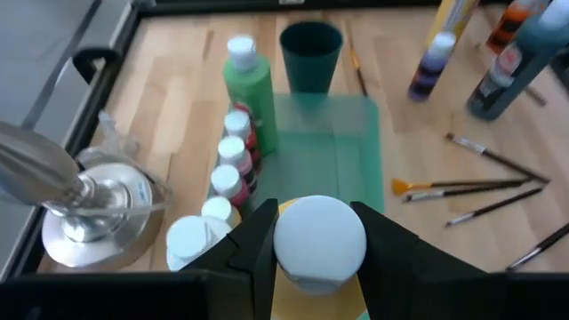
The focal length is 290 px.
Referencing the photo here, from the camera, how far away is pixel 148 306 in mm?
36

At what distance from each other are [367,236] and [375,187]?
0.996 ft

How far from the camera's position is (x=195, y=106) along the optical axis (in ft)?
1.491

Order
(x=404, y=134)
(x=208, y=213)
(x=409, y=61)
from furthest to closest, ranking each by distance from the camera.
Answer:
(x=409, y=61) > (x=404, y=134) > (x=208, y=213)

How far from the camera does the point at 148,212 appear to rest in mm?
325

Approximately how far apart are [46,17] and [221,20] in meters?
2.308

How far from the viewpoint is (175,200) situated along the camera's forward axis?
0.374 meters

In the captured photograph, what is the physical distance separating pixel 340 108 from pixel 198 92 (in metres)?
0.235

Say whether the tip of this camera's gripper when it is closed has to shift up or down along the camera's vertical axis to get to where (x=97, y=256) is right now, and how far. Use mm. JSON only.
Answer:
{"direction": "down", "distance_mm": 81}

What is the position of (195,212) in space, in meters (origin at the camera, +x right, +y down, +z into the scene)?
(-0.117, 0.063, 0.365)

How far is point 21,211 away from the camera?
1.149 feet

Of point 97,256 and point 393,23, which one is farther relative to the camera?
point 393,23

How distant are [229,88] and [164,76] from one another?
0.256m

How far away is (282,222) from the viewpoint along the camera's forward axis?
85mm

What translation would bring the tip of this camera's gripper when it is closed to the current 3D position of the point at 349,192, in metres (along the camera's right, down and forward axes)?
(0.071, 0.019, 0.262)

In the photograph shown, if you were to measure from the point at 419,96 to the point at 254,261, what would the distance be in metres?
0.445

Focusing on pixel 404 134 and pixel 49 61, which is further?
pixel 49 61

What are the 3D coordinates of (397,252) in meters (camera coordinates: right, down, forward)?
(0.026, 0.021, 0.067)

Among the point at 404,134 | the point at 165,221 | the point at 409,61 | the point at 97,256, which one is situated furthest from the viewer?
the point at 409,61

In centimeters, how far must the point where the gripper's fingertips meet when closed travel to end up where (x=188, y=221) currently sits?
12.4

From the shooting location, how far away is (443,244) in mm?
333

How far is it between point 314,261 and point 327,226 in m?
0.011

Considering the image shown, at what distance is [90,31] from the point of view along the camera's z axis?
1862 millimetres

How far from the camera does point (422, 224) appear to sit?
0.346 m

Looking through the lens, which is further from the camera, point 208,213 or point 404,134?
point 404,134

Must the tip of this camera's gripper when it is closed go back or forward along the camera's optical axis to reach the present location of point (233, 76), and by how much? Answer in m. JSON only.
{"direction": "forward", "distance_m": 0.175}

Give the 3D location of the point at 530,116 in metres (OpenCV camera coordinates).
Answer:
(0.360, -0.068, 0.420)
